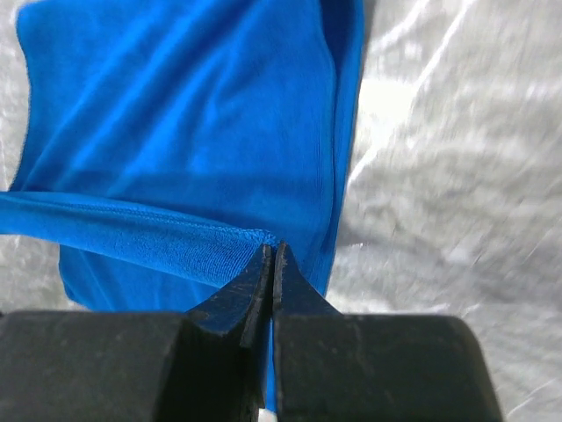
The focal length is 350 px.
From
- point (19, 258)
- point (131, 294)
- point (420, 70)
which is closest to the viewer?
point (420, 70)

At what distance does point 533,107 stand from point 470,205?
5.1 cm

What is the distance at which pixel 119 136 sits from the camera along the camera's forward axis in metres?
0.270

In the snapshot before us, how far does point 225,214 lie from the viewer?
9.28 inches

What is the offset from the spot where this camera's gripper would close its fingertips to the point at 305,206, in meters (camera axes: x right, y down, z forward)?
(0.016, -0.020, 0.059)

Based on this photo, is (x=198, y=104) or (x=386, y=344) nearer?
(x=386, y=344)

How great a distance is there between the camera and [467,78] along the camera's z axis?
6.40 inches

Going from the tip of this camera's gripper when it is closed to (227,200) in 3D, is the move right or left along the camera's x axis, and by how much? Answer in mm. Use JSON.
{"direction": "left", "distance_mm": 35}

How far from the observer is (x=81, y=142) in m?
0.294

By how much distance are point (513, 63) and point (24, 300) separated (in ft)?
1.788

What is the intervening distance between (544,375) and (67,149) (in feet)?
1.226

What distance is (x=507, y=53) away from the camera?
0.504 ft

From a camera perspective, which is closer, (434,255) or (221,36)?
(434,255)

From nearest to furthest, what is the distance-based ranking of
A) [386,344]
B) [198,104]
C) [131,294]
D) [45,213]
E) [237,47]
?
[386,344], [237,47], [198,104], [45,213], [131,294]

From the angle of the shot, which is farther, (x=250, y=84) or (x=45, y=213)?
(x=45, y=213)

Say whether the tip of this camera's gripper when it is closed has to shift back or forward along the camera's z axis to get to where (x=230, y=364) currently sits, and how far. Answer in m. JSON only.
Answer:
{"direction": "back", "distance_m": 0.098}

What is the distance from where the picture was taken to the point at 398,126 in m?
0.181

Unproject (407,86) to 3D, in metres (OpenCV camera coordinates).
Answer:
(0.061, -0.063, 0.176)

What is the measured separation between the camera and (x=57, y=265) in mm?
375

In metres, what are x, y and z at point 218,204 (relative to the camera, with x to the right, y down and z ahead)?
(-0.048, -0.003, 0.238)

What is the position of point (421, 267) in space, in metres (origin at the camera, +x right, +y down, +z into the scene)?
(0.073, 0.032, 0.187)

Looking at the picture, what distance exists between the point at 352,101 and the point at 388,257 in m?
0.089

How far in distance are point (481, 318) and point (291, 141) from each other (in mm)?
141

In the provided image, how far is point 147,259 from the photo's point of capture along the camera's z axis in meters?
0.211

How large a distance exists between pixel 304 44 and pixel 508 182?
12.8 centimetres

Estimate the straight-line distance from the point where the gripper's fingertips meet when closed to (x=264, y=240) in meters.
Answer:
0.015

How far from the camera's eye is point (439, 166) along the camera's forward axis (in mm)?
175
